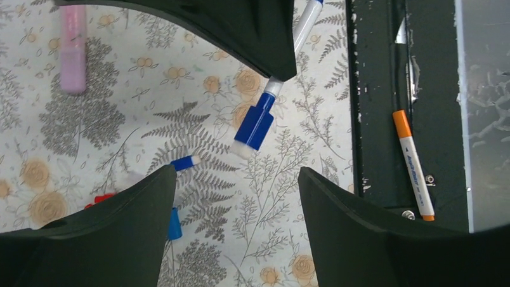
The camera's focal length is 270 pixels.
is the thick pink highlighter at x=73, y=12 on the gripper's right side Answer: No
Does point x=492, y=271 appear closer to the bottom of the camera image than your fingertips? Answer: Yes
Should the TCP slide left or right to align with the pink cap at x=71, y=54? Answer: left
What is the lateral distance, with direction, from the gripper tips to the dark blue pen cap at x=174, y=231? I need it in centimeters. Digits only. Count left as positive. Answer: 6.8
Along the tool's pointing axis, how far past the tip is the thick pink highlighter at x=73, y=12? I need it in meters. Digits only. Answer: 0.207
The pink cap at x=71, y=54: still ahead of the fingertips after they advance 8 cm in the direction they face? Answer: Yes
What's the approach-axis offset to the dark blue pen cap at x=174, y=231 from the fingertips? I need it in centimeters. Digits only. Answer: 2.5
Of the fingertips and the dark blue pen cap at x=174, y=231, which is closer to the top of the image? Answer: The fingertips
